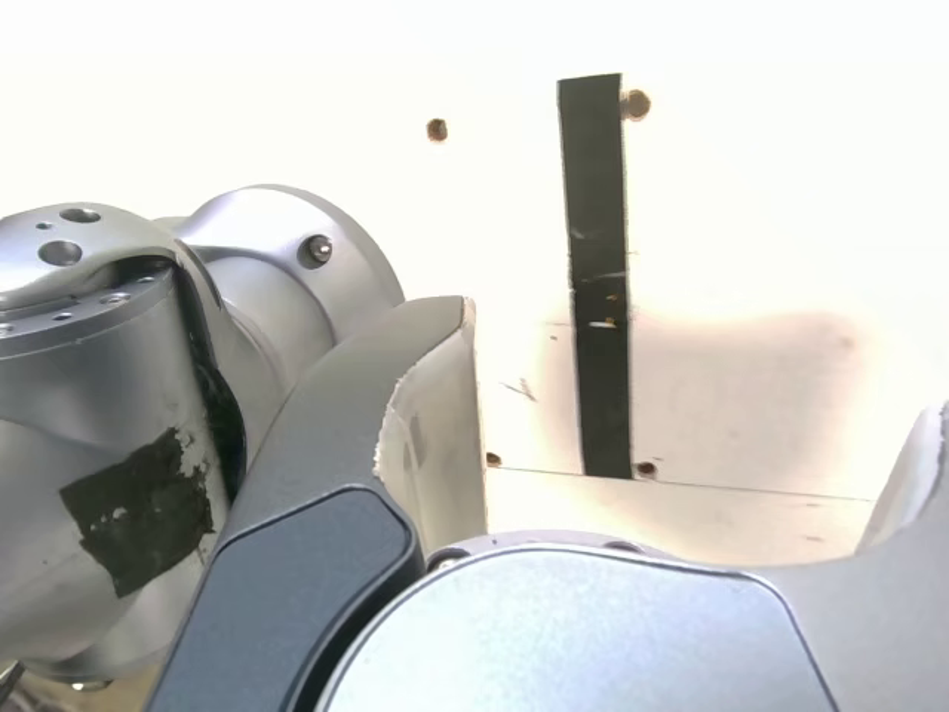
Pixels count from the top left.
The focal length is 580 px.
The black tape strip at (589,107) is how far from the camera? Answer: 0.176 m
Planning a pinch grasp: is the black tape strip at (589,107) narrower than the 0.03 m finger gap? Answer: yes
